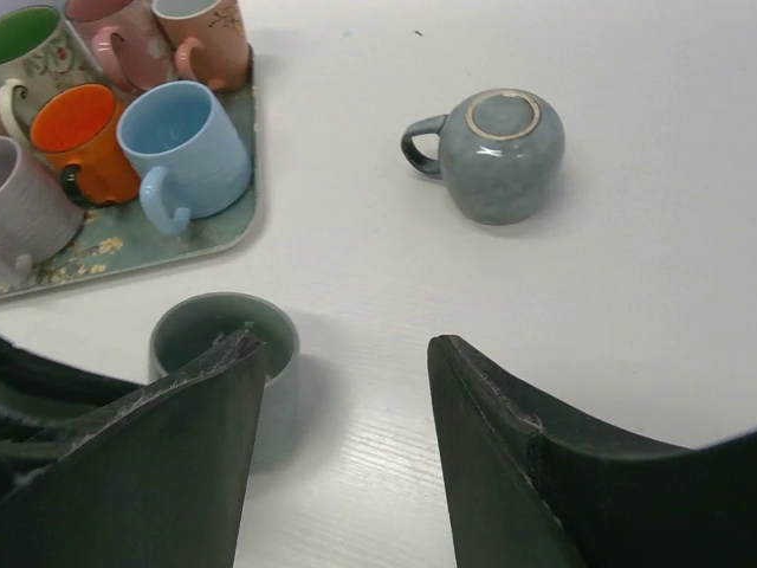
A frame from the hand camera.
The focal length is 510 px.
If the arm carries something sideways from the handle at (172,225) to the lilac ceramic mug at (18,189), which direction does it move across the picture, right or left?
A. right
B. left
B. left
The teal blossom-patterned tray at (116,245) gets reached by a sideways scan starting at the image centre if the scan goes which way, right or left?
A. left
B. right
A. left
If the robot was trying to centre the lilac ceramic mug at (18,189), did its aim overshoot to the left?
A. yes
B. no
B. no
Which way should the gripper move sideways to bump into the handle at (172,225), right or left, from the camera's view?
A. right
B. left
B. left
